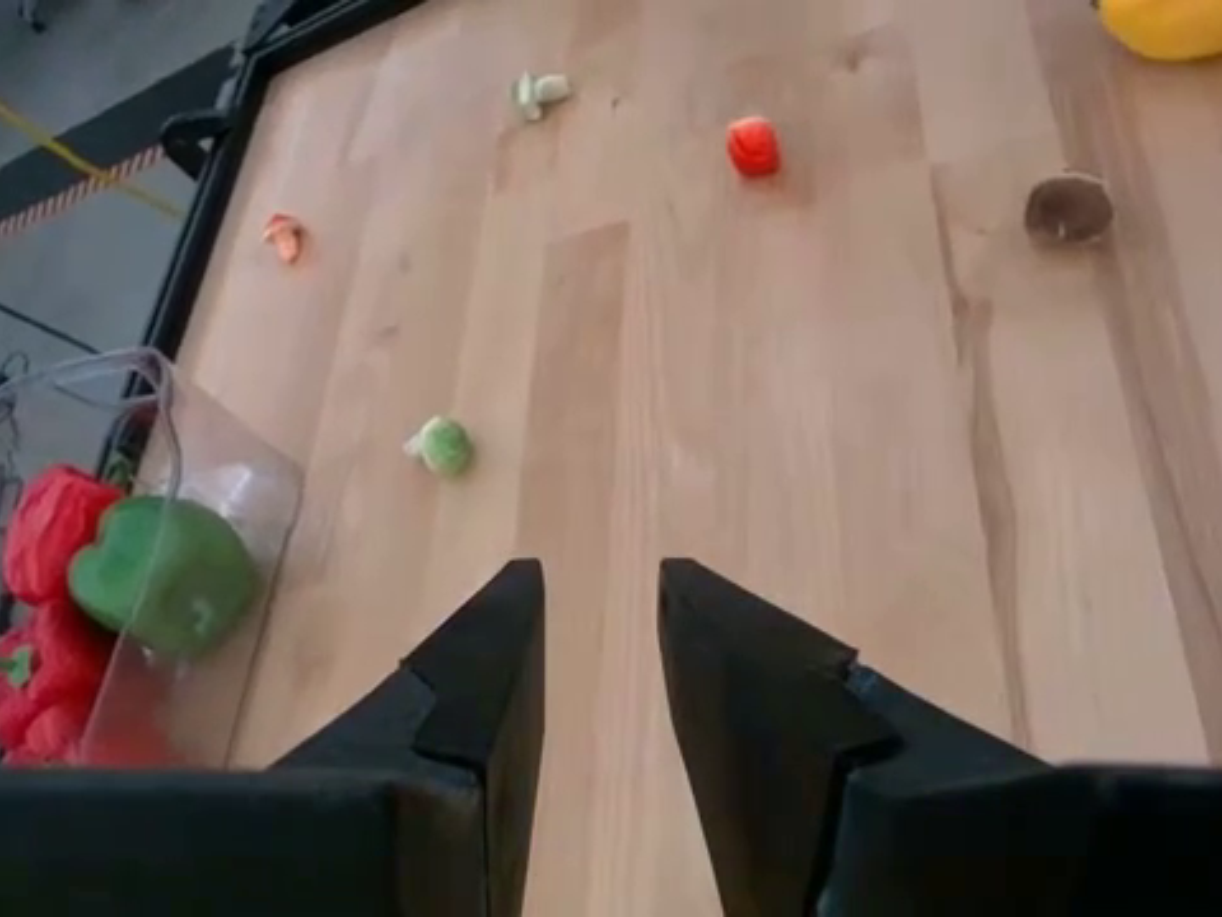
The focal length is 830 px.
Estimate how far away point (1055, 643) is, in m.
0.256
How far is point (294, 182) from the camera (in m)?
0.620
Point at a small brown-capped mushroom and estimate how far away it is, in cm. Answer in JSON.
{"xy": [1067, 205], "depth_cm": 29.6}
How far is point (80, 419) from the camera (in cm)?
51.6
